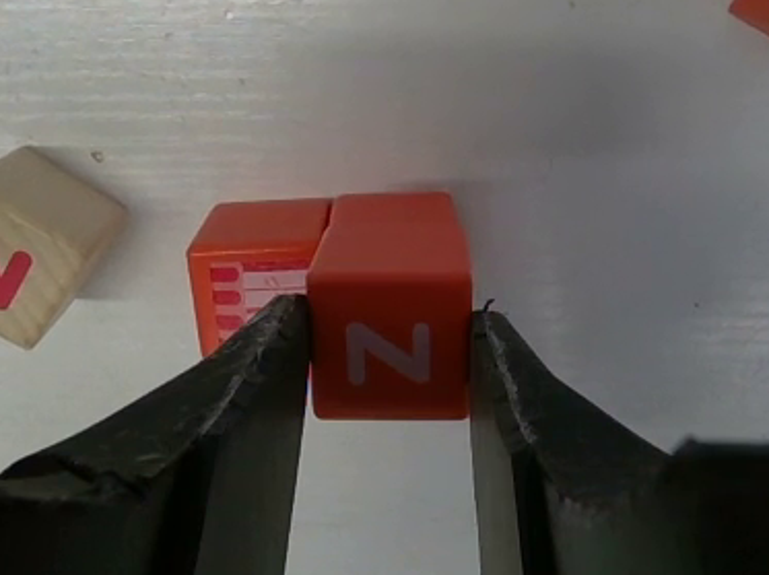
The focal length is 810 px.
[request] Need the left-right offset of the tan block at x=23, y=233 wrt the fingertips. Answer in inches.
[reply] The left/right displacement of the tan block at x=23, y=233 relative to the tool tip is 3.1in to the left.
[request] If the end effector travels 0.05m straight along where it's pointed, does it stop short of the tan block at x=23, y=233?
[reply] No.
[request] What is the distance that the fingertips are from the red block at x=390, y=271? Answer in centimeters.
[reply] The red block at x=390, y=271 sits 1.2cm from the gripper's fingertips.
